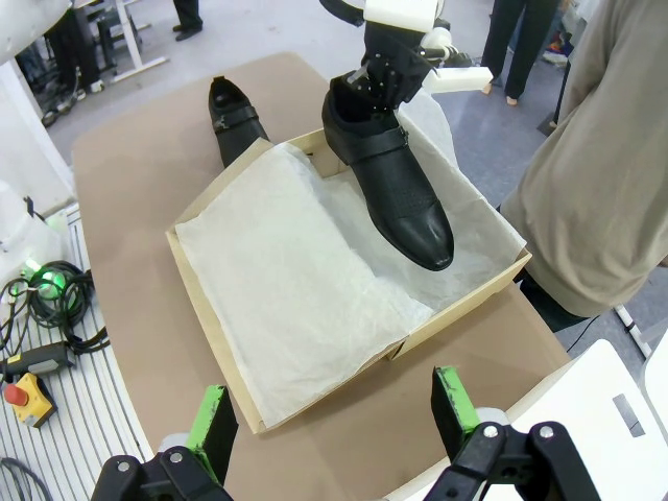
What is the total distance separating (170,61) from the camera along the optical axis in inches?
90.72

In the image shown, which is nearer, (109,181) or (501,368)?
(501,368)

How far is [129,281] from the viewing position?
585mm

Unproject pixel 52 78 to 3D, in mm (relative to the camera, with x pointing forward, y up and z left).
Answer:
(2318, 1531, 2294)

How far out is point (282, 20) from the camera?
2389 mm

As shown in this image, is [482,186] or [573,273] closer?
[573,273]

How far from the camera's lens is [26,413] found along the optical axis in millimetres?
493

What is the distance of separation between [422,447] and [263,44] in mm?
2526

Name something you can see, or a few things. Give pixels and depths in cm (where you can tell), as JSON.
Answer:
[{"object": "tissue-lined box", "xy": [204, 303]}, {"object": "held shoe", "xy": [397, 188], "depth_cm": 38.7}]

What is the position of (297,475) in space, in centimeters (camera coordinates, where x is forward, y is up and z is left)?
(42.5, -26.6, 3.7)

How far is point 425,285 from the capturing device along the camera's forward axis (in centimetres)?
49.4

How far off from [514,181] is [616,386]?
1.475m

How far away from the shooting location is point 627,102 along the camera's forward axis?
0.342 metres

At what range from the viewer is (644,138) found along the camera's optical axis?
0.336 m

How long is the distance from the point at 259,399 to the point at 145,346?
20.6 cm

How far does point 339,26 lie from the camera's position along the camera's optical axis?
2.262 m

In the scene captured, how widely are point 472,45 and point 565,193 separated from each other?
2291 mm

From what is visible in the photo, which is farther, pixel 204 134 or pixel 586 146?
pixel 204 134
